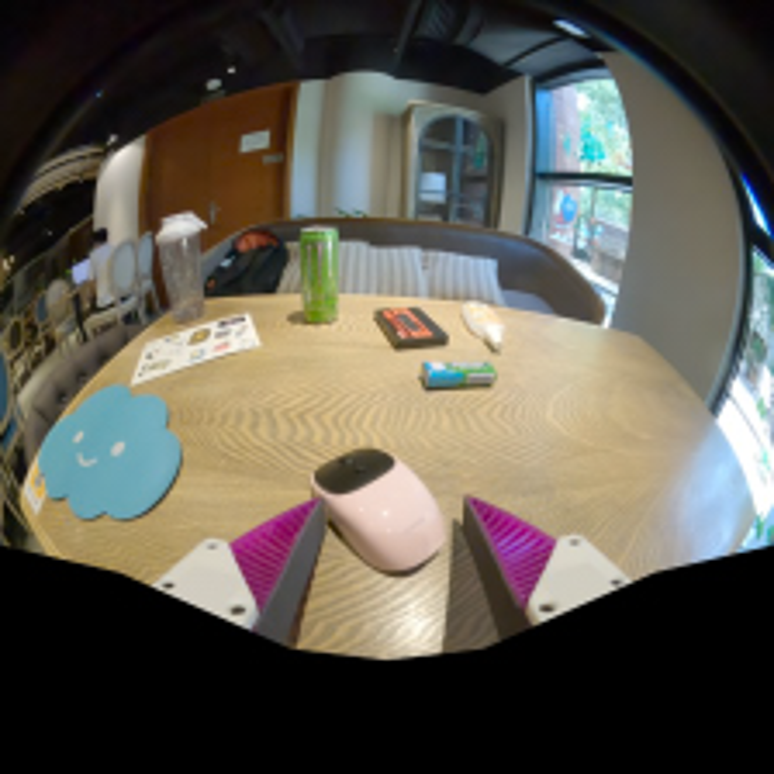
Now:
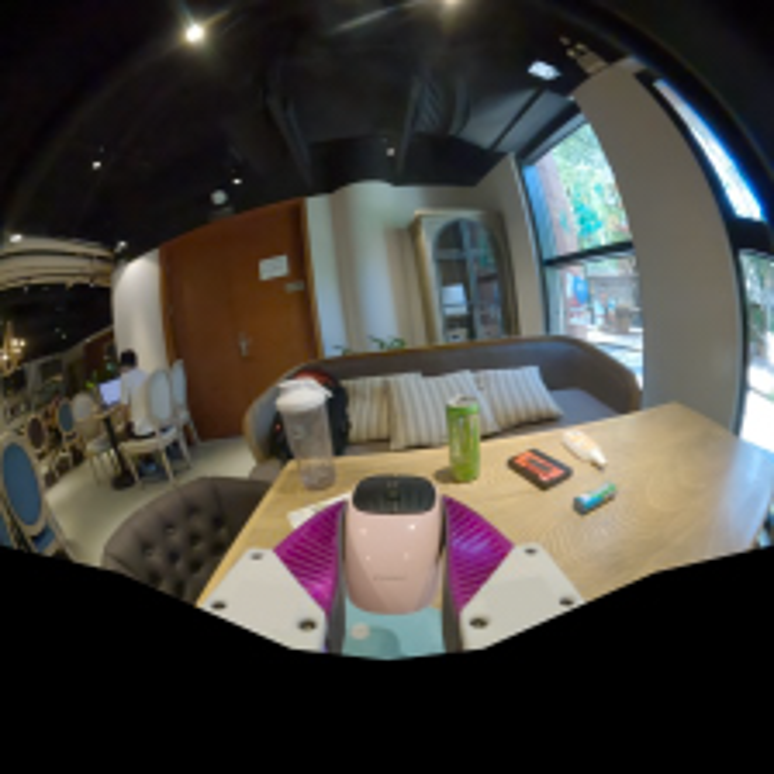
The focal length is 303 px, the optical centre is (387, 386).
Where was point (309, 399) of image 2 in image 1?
[181, 229]
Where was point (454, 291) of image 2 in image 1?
[434, 180]
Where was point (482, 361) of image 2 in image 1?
[435, 241]
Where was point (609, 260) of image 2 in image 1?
[605, 190]
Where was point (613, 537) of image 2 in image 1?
[455, 435]
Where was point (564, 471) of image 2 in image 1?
[436, 336]
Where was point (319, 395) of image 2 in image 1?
[192, 227]
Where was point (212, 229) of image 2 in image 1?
[201, 111]
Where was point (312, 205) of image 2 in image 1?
[306, 88]
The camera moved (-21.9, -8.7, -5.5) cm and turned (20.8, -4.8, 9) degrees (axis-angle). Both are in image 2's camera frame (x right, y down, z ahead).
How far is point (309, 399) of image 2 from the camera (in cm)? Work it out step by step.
In image 1: (181, 229)
Lens distortion: too large to triangulate
Depth by eye ≈ 52.6 cm
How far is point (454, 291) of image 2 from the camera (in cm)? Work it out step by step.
In image 1: (434, 180)
Lens distortion: too large to triangulate
Depth by eye ≈ 250.9 cm
